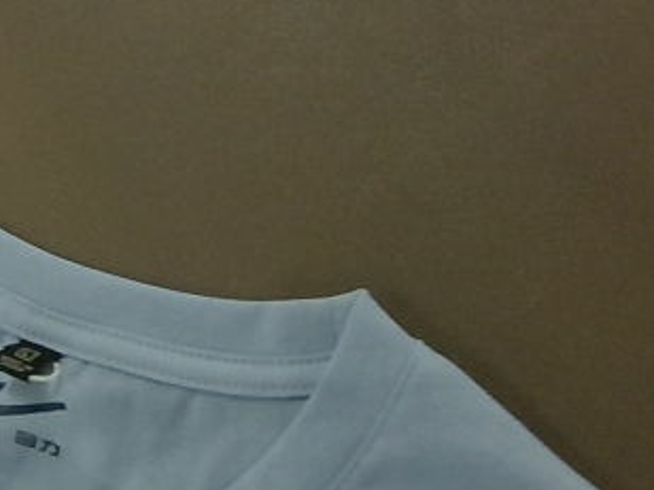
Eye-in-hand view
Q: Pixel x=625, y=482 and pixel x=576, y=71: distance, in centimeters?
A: About 10.0cm
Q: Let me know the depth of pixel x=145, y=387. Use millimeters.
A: About 259mm
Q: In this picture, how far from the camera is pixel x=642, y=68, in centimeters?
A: About 25.1cm
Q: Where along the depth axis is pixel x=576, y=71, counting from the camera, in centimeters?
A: About 25.5cm
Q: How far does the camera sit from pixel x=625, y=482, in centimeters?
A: About 23.1cm
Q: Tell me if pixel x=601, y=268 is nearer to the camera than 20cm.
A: No
